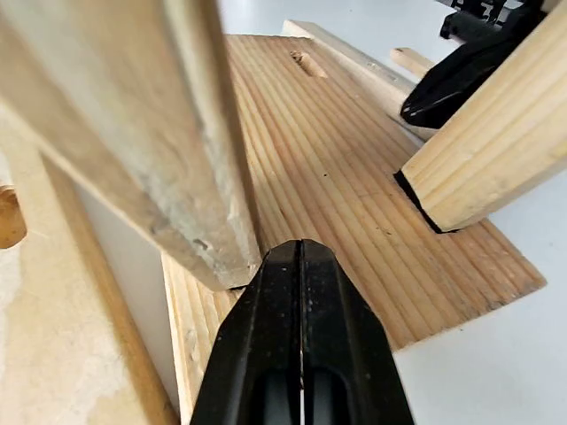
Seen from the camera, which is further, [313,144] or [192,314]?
[313,144]

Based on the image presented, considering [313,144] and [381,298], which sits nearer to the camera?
[381,298]

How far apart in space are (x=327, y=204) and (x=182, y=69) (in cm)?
8.2

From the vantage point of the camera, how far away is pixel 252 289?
0.07m

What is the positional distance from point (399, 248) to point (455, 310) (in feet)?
0.10

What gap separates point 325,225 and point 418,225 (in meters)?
0.04

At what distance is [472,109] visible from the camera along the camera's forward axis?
9.9cm

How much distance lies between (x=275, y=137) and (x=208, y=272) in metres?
0.08

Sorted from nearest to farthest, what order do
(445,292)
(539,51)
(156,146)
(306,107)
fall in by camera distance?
1. (156,146)
2. (539,51)
3. (445,292)
4. (306,107)

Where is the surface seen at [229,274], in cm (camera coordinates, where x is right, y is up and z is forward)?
(-2.2, -1.5, 9.2)

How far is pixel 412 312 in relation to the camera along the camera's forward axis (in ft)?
0.32

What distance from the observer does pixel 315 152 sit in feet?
0.44

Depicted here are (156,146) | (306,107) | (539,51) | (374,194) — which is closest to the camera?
(156,146)

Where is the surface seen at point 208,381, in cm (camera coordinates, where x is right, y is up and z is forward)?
(-1.6, -2.9, 5.2)

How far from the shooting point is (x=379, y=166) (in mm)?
135

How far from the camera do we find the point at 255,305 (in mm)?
62

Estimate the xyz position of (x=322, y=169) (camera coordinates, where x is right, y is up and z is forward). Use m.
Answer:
(0.014, 0.029, 0.129)

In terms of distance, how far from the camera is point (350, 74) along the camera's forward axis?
0.22 m

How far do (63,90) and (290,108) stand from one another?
0.429 feet

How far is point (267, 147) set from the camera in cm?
13.5

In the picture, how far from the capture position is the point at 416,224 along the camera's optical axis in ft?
0.39

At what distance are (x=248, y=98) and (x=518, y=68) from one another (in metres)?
0.12

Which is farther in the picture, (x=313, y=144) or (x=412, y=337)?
(x=313, y=144)
